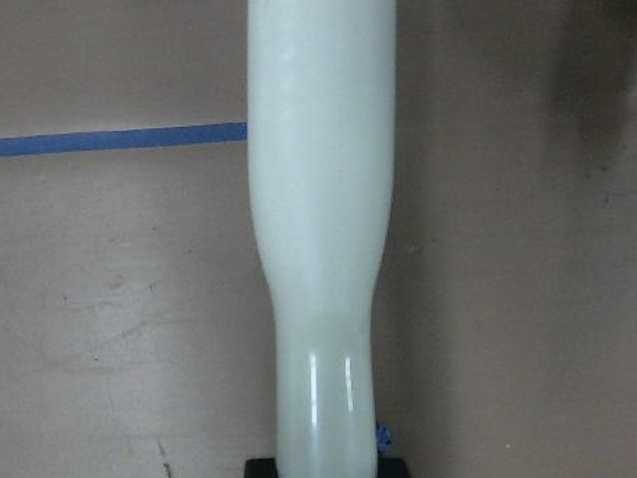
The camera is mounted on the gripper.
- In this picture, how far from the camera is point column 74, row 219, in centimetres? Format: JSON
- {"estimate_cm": 35.9}
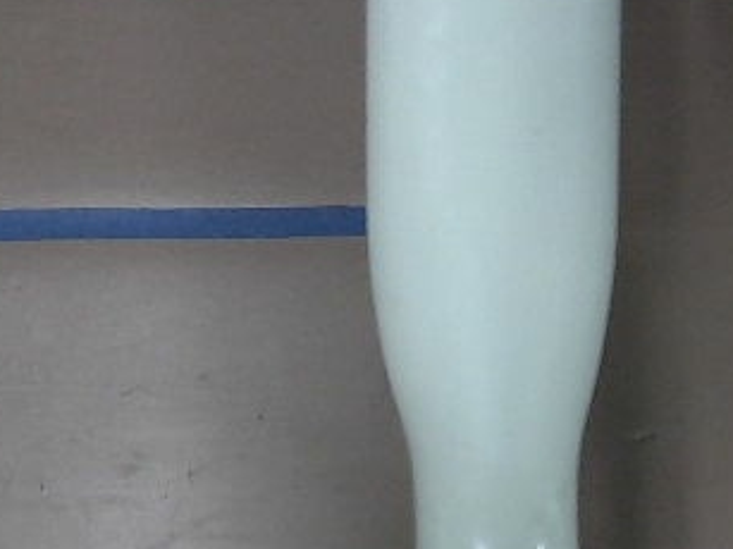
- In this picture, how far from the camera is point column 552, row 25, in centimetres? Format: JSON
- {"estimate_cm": 16.8}
